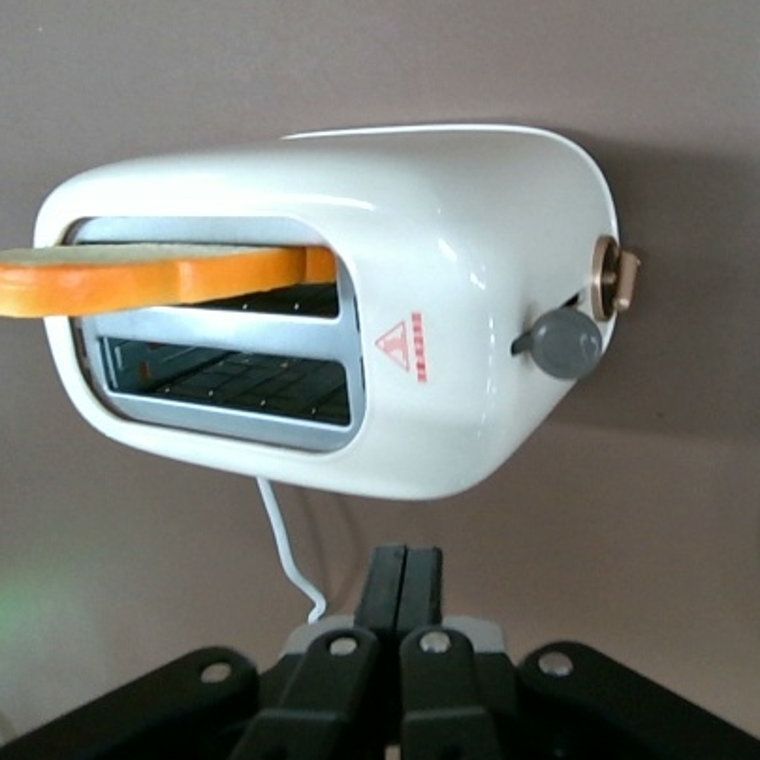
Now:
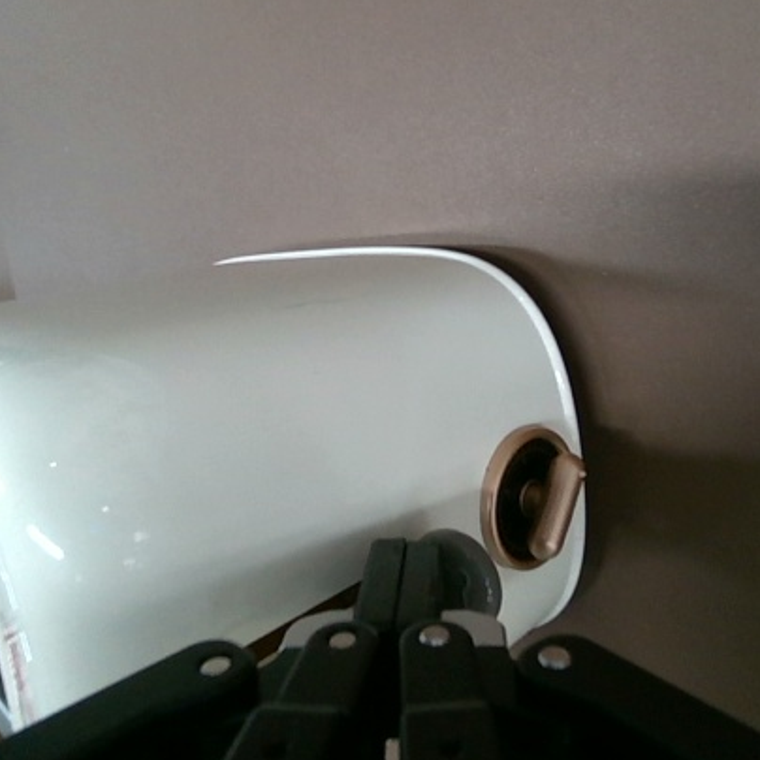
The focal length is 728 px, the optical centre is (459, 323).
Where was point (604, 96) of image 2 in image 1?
[645, 32]
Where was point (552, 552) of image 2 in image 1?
[624, 307]
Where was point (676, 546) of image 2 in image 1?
[666, 317]
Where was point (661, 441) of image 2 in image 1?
[662, 251]
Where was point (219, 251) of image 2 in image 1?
[260, 130]
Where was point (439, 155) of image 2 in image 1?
[508, 61]
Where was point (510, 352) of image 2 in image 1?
[587, 192]
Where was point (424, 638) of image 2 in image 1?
on the gripper
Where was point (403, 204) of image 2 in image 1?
[471, 96]
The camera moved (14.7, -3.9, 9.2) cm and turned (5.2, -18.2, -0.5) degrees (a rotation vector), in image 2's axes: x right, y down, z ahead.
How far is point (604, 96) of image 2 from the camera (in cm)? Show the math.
Match in image 1: (645, 32)
Lens distortion: small
Without the rotation = (645, 32) rotated by (-5.2, 18.2, 0.5) degrees = (914, 73)
Parallax in x = 914 − 604 = 310 px
Pixels from centre = 914 − 459 = 455 px
Depth = (focal length × move right − pixels from centre × move ahead) ÷ parallax = (728 × 14.7 − 455 × 9.2) ÷ 310 = (10701.6 − 4186) ÷ 310 = 6515.6 ÷ 310 = 21.0 cm
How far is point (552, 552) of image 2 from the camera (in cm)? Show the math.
Match in image 1: (624, 307)
Lens distortion: small
Without the rotation = (624, 307) rotated by (-5.2, 18.2, 0.5) degrees = (897, 379)
Parallax in x = 897 − 552 = 345 px
Pixels from centre = 897 − 459 = 438 px
Depth = (focal length × move right − pixels from centre × move ahead) ÷ parallax = (728 × 14.7 − 438 × 9.2) ÷ 345 = (10701.6 − 4029.6) ÷ 345 = 6672 ÷ 345 = 19.3 cm
